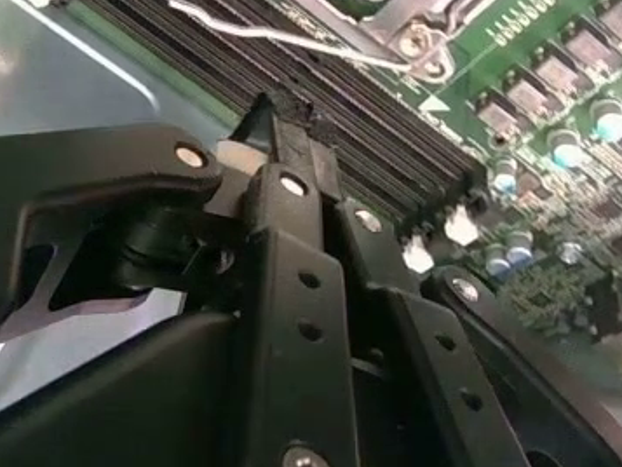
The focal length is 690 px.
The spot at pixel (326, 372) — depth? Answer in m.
Roughly 0.078 m.
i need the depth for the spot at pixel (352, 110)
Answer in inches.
8.6 in or so.
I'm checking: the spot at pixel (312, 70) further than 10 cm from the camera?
Yes.
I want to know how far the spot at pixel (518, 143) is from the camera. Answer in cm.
21.7 cm from the camera.
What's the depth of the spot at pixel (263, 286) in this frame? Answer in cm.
About 8.6 cm from the camera.
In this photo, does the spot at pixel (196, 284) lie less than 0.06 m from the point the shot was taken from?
No.
